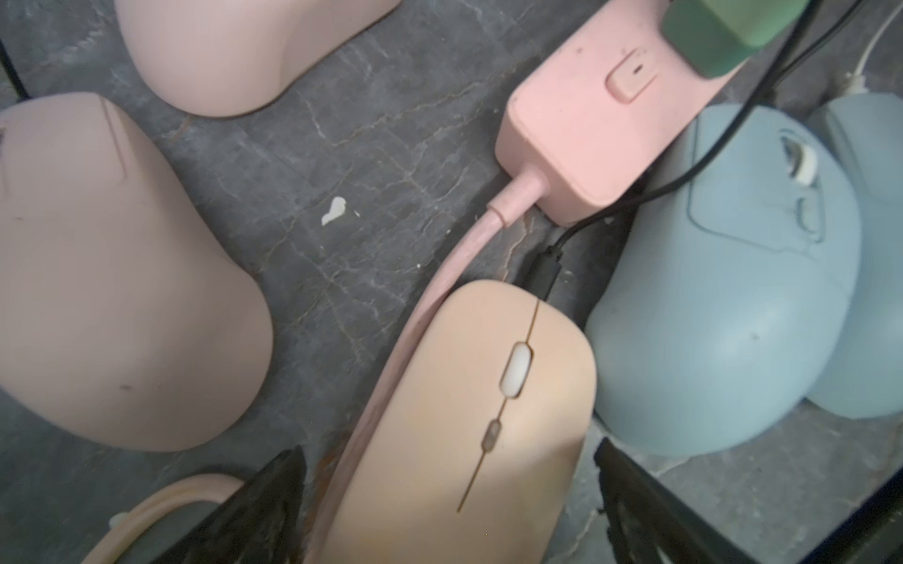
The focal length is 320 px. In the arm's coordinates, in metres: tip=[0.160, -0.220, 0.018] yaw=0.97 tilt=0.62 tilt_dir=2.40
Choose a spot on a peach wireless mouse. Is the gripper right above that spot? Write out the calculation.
Peach wireless mouse: at (479, 414)
Where the gripper would land: (449, 463)
Error right in the image ≈ 0.007 m
Error up in the image ≈ 0.015 m
Image right, in the arm's axes = (cos(yaw), sin(yaw)) = (cos(0.97), sin(0.97)) = (0.565, 0.825)
Image up, in the arm's axes = (-sin(yaw), cos(yaw)) = (-0.825, 0.565)
Move = error right × image right + error up × image up = 0.007 × (0.565, 0.825) + 0.015 × (-0.825, 0.565) = (-0.008, 0.014) m
Target = tip + move = (0.160, -0.220) + (-0.008, 0.014) = (0.152, -0.206) m
Length of the move = √((-0.008)² + 0.014²) = 0.016 m
Lined up (within 0.02 m)? 0.016 < 0.02, so yes
